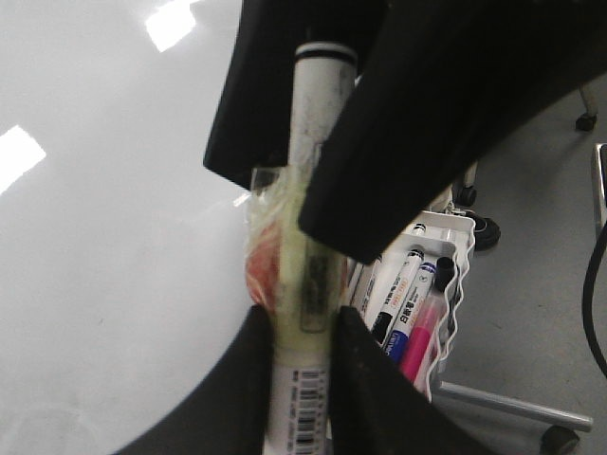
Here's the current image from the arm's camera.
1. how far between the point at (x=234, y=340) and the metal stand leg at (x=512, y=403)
109 centimeters
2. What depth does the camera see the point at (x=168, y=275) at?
20 centimeters
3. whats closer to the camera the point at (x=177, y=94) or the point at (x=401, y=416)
the point at (x=401, y=416)
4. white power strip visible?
no
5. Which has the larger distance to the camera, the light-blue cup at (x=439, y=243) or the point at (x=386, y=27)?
can't see any light-blue cup
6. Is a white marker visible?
yes
